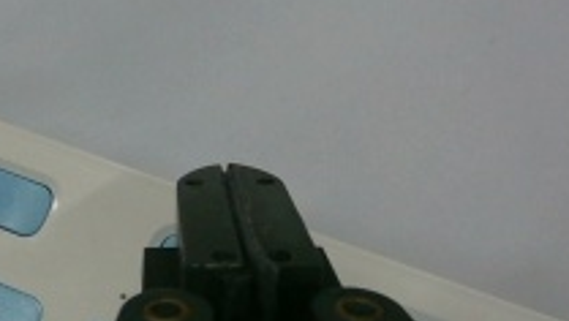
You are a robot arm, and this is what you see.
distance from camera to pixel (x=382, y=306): 0.075 m
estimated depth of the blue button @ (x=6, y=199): 0.113 m
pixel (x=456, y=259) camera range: 0.152 m
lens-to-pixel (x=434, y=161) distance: 0.160 m
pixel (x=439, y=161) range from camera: 0.160 m
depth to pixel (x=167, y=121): 0.156 m
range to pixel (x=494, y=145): 0.164 m
